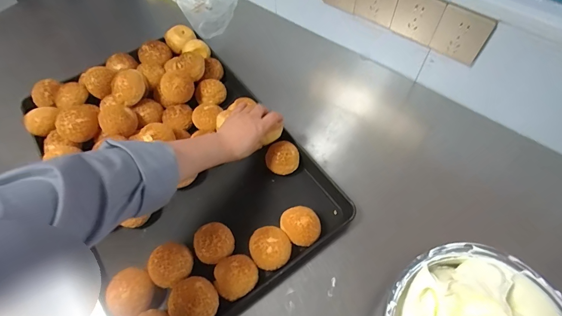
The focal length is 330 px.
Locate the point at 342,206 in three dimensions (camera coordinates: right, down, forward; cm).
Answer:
(10.6, 8.4, 56.6)

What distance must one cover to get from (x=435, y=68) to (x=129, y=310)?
0.689 metres

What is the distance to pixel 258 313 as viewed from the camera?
488 millimetres

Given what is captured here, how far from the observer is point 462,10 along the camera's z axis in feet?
1.787

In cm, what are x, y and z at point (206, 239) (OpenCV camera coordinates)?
(-11.3, 12.3, 49.4)

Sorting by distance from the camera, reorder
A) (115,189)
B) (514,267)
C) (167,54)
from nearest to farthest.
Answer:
(115,189)
(514,267)
(167,54)

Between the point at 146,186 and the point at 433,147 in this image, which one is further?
the point at 433,147

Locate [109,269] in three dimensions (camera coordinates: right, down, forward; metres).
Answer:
(-0.274, 0.178, 0.525)

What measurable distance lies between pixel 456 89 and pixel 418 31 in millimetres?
151

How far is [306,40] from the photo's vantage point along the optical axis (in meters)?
0.848

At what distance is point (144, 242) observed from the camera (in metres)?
0.548

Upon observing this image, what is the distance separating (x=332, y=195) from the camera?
0.578 meters

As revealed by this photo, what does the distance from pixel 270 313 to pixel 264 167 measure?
9.65 inches

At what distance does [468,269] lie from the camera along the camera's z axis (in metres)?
0.441

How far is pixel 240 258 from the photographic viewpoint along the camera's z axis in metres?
0.487

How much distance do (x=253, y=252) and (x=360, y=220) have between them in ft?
0.629

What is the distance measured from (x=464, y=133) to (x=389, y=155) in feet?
0.629

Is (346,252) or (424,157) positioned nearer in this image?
(346,252)

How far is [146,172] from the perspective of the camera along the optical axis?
0.353 metres

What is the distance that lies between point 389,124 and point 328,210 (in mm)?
378

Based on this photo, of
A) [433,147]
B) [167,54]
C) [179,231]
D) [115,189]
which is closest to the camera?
[115,189]

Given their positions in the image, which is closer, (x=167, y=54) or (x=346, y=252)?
(x=346, y=252)

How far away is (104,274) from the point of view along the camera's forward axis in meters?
0.520
